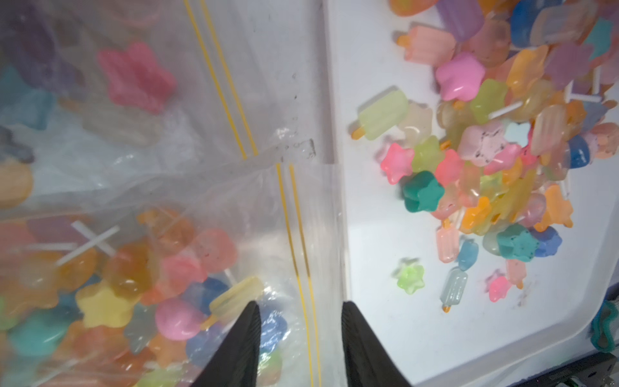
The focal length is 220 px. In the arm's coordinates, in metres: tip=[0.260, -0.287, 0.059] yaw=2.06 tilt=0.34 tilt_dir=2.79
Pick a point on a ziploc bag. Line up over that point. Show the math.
Ziploc bag: at (114, 281)
Where the gripper would land: (289, 263)
Error right in the picture ≈ -0.081 m
Error up in the picture ≈ 0.012 m (measured parallel to the ground, though from here the point appears below the landing spot)
Picture right, in the arm's axes = (cos(yaw), sin(yaw)) = (cos(2.06), sin(2.06)) = (-0.470, 0.883)
Picture up, in the arm's axes = (-sin(yaw), cos(yaw)) = (-0.883, -0.470)
Move = error right × picture right + error up × picture up = -0.081 × (-0.470, 0.883) + 0.012 × (-0.883, -0.470) = (0.027, -0.077) m
Target = tip + move = (0.260, -0.287) + (0.027, -0.077) = (0.287, -0.364) m
Length of the move = √(0.027² + (-0.077)²) = 0.082 m
Lined up already (within 0.02 m)? 0.082 ≥ 0.02, so no
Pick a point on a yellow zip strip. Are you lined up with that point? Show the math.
Yellow zip strip: at (278, 164)
Where the gripper would land: (289, 263)
Error right in the picture ≈ -0.005 m
Error up in the picture ≈ 0.056 m
Picture right, in the arm's axes = (cos(yaw), sin(yaw)) = (cos(2.06), sin(2.06)) = (-0.470, 0.883)
Picture up, in the arm's axes = (-sin(yaw), cos(yaw)) = (-0.883, -0.470)
Move = error right × picture right + error up × picture up = -0.005 × (-0.470, 0.883) + 0.056 × (-0.883, -0.470) = (-0.047, -0.031) m
Target = tip + move = (0.260, -0.287) + (-0.047, -0.031) = (0.213, -0.318) m
Length of the move = √((-0.047)² + (-0.031)²) = 0.056 m
Lined up (within 0.02 m)? 0.056 ≥ 0.02, so no
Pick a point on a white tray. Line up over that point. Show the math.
White tray: at (446, 350)
Where the gripper would land: (289, 263)
Error right in the picture ≈ 0.139 m
Error up in the picture ≈ -0.105 m
Picture right, in the arm's axes = (cos(yaw), sin(yaw)) = (cos(2.06), sin(2.06)) = (-0.470, 0.883)
Picture up, in the arm's axes = (-sin(yaw), cos(yaw)) = (-0.883, -0.470)
Move = error right × picture right + error up × picture up = 0.139 × (-0.470, 0.883) + (-0.105) × (-0.883, -0.470) = (0.027, 0.172) m
Target = tip + move = (0.260, -0.287) + (0.027, 0.172) = (0.287, -0.115) m
Length of the move = √(0.027² + 0.172²) = 0.174 m
Lined up already (within 0.02 m)? 0.174 ≥ 0.02, so no
